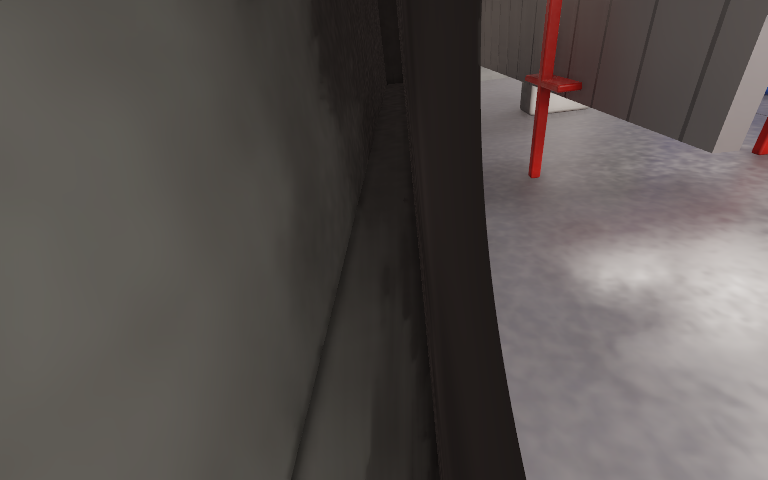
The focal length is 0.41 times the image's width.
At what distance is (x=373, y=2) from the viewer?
437.3cm

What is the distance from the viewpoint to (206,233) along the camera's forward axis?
46.9cm

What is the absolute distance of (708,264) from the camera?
1.042m

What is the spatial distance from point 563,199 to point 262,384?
4.818ft

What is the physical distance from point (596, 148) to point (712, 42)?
135.4 cm

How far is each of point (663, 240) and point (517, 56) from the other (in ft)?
4.793

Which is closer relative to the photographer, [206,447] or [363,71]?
[206,447]

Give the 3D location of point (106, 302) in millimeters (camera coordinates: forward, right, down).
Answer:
(311, -262, 59)

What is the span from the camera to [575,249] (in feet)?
3.912

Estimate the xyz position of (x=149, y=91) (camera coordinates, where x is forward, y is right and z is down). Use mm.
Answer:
(387, -275, -174)

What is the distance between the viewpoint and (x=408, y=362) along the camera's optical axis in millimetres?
873

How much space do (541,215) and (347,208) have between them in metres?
0.847

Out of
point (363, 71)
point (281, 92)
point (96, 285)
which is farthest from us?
point (363, 71)

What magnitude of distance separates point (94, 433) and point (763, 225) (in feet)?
6.059

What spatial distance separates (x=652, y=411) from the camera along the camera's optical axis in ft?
2.273

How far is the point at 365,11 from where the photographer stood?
314.4 cm

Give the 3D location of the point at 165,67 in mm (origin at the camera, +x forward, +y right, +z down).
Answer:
(416, -276, -218)

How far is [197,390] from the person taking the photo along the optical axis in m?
0.423

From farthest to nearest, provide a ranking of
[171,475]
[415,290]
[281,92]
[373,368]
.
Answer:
[415,290] > [373,368] > [281,92] > [171,475]

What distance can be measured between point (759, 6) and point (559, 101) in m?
2.325

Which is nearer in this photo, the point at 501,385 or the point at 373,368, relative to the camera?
the point at 501,385

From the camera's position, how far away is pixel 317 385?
0.848 meters

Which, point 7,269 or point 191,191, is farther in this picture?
point 191,191
